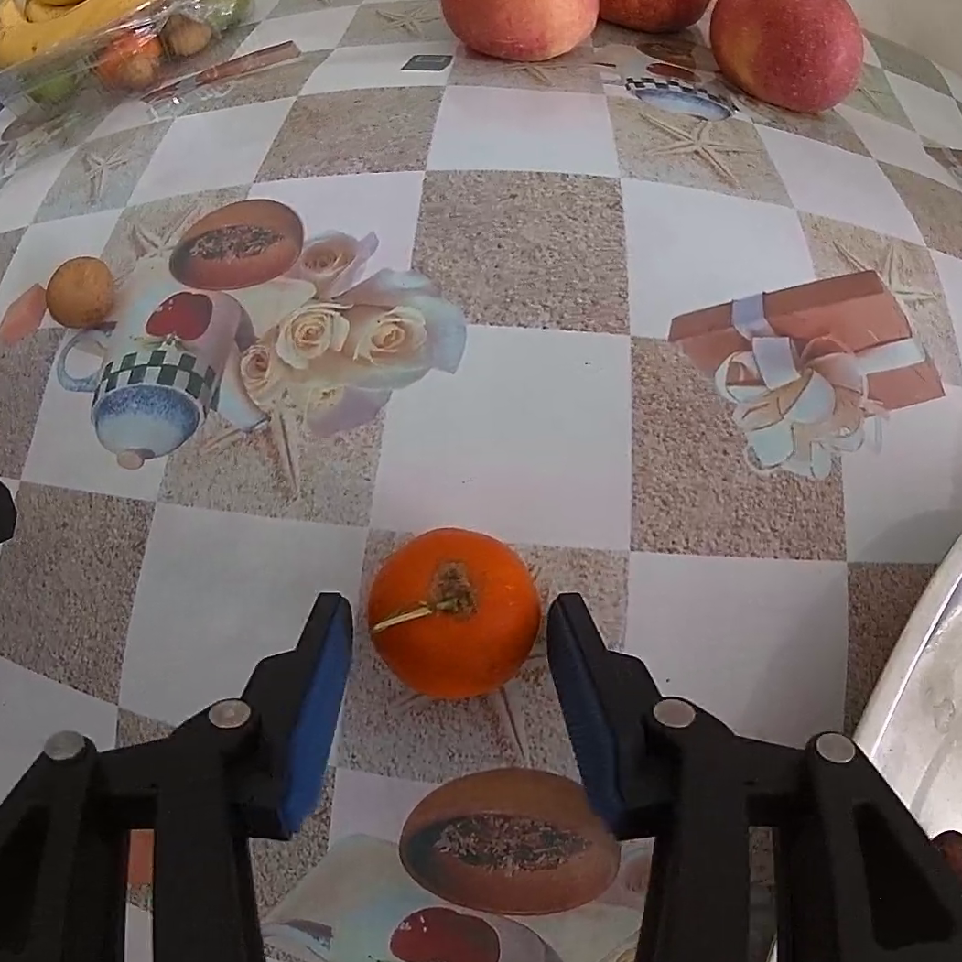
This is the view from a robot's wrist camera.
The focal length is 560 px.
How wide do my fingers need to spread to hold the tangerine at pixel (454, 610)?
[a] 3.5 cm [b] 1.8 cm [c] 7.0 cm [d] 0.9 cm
a

